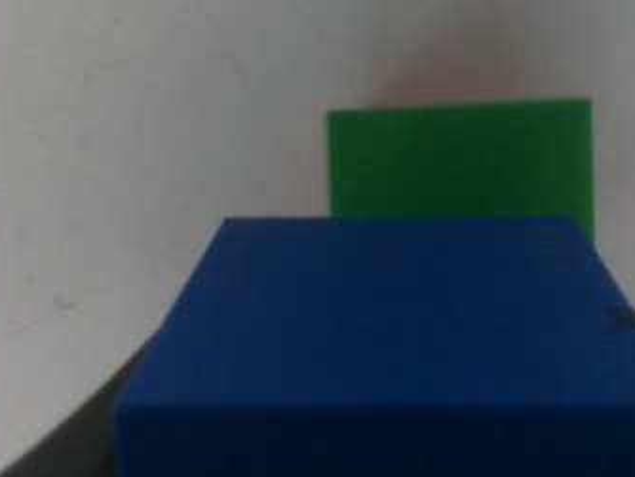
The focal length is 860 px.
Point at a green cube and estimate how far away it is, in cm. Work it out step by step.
Position in the image: (462, 158)
Edge pixels: (327, 170), (592, 170)
Span in the image = 592 - 327 = 265 px
True span: about 5.2 cm
Depth = focal length * true span / span in the image = 860 * 5.2 / 265 = 16.9 cm
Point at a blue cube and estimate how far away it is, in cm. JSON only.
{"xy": [409, 354], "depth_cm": 10.7}
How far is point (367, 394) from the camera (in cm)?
9.7
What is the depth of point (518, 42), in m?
0.26
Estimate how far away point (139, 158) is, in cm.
26.1
